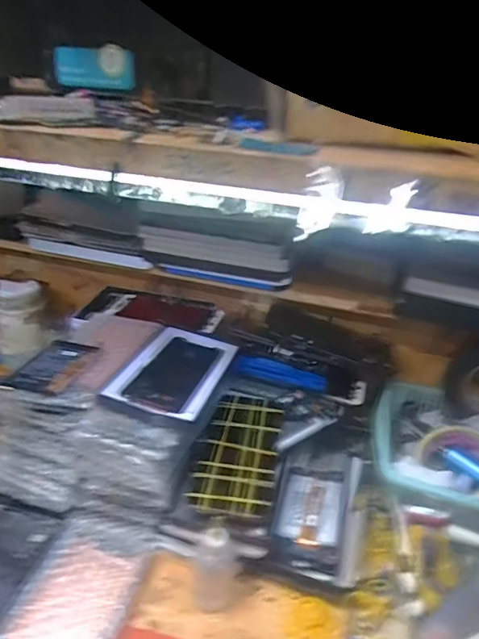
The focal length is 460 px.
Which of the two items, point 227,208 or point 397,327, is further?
point 397,327

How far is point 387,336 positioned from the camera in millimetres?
621

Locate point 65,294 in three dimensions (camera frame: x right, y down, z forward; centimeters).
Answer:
(-25.3, -3.7, 66.8)

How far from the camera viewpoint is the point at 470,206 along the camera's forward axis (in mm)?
210

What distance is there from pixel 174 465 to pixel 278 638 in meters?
0.17

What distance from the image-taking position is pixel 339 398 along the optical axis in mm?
570

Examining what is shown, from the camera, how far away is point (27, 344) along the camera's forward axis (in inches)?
27.19

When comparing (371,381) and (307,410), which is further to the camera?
(371,381)

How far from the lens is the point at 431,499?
0.48m

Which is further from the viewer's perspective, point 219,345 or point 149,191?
point 219,345

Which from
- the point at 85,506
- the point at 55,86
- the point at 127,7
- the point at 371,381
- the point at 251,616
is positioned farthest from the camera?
the point at 371,381

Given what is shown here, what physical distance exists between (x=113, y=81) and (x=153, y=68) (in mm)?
31

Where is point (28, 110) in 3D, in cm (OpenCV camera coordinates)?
(-12.3, -12.1, 26.8)

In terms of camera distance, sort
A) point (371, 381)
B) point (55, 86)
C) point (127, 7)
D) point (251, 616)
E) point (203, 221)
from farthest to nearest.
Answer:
point (371, 381)
point (203, 221)
point (251, 616)
point (55, 86)
point (127, 7)

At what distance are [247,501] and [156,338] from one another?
21.4 cm

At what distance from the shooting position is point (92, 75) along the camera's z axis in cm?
33.7

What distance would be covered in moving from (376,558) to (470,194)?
0.40m

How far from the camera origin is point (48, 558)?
417 millimetres

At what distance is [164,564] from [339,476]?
0.690 ft

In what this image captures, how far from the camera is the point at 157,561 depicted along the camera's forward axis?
1.502ft

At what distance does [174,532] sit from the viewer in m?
0.45

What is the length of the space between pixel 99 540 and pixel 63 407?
0.438 ft

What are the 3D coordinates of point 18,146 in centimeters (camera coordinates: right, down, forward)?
(-12.3, -9.6, 25.6)
